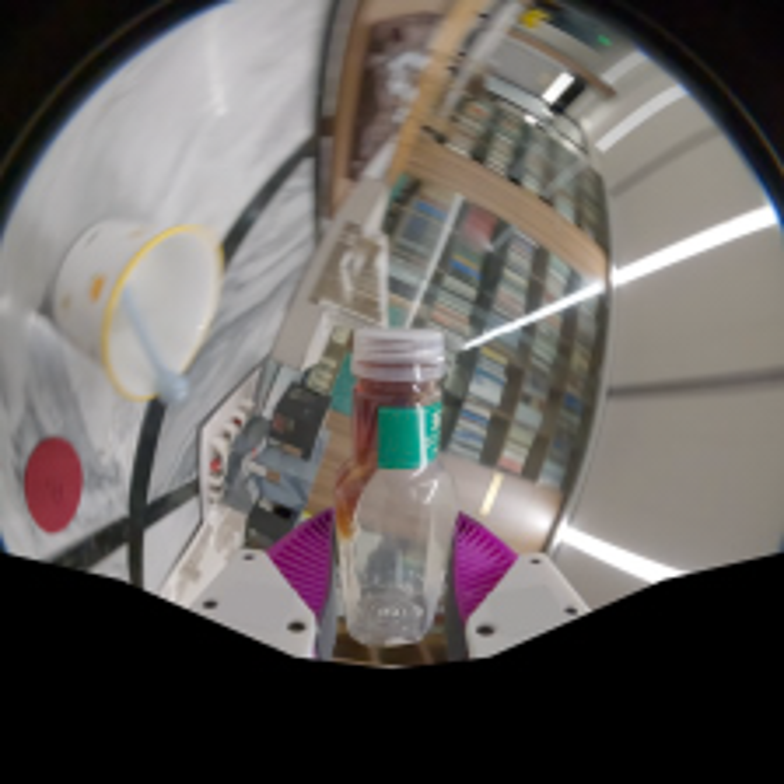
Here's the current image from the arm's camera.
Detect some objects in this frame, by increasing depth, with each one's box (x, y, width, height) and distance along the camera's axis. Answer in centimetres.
- light blue spoon: [122, 287, 67, 115], 13.9 cm
- bookshelf: [385, 182, 77, 144], 235.2 cm
- bookshelf: [406, 136, 200, 144], 238.5 cm
- bookshelf: [388, 178, 214, 316], 244.8 cm

